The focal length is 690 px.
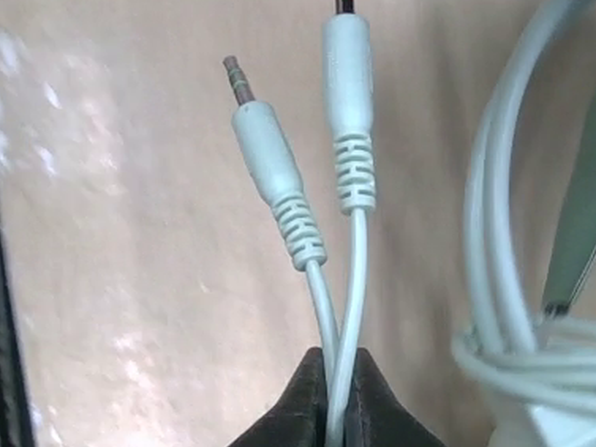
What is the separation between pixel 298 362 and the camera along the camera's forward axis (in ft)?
0.743

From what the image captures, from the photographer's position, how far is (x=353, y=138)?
0.115 metres

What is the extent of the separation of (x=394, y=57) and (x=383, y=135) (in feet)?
0.085

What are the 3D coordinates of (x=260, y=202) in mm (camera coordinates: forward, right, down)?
(231, -12, -6)

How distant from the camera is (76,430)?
0.750ft

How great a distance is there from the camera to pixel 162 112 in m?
0.234

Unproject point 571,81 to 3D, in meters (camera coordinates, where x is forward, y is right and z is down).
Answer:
(0.228, 0.091, -0.047)

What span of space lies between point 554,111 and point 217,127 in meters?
0.112

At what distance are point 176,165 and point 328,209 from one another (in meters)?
0.052

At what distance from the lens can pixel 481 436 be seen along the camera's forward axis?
0.222 meters

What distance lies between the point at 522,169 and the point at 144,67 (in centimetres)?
12.9

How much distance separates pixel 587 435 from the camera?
14.6 cm

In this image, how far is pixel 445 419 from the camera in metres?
0.223

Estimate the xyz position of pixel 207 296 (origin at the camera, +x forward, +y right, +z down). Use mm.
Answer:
(230, -30, 24)

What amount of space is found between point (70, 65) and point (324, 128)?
8.6 centimetres

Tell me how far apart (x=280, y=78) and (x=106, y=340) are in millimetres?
104

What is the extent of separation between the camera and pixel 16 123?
0.236 meters

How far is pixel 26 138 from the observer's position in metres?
0.236
